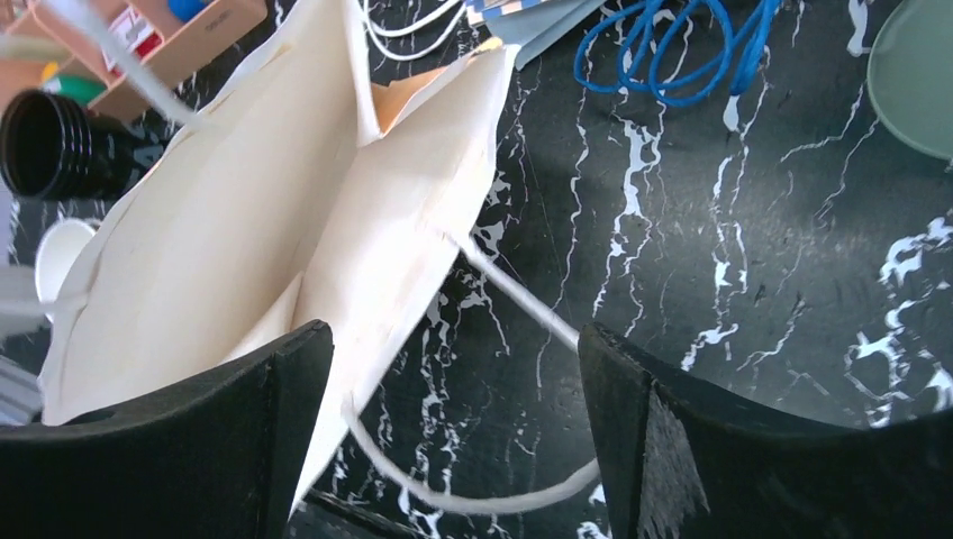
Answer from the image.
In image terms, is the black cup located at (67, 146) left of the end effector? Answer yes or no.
yes
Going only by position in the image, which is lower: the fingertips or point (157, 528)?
point (157, 528)
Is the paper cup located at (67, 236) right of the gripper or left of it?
left
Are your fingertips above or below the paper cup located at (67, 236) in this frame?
below
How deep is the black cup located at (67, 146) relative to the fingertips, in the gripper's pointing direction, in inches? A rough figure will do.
9 inches
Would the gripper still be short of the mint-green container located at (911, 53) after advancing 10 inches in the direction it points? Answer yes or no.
no
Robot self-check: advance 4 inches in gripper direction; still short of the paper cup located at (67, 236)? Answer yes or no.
yes
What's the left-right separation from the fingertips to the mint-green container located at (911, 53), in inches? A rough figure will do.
10 inches right
